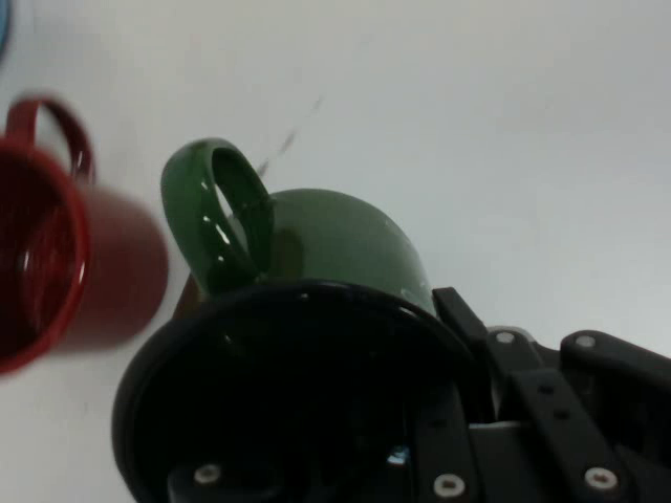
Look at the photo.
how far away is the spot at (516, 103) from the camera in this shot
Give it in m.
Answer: About 0.323 m from the camera.
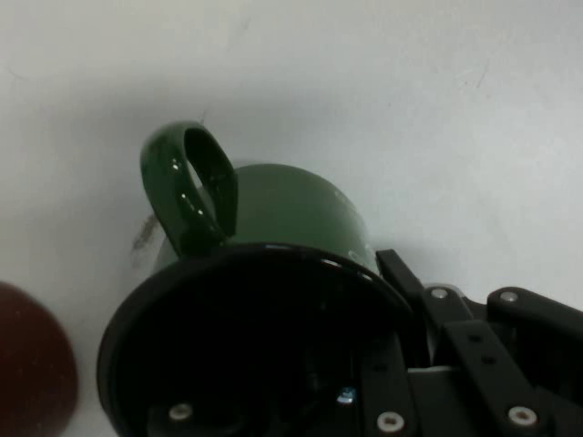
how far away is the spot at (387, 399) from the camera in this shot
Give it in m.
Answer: About 0.102 m from the camera.
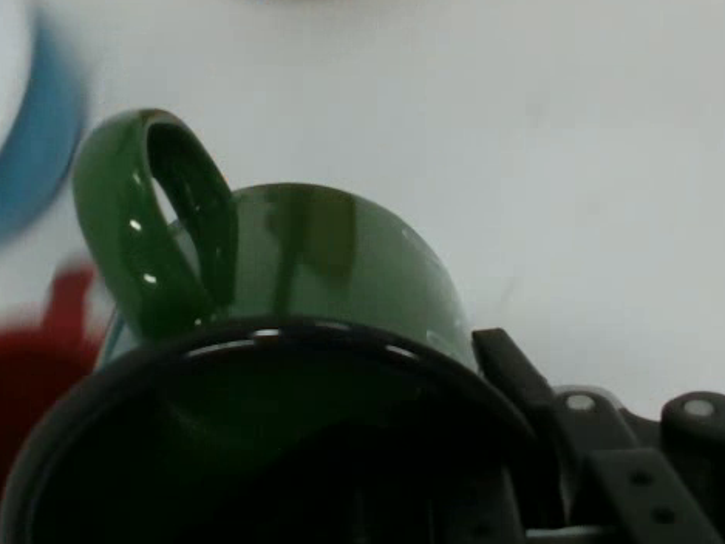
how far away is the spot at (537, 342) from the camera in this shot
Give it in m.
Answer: About 0.314 m from the camera.
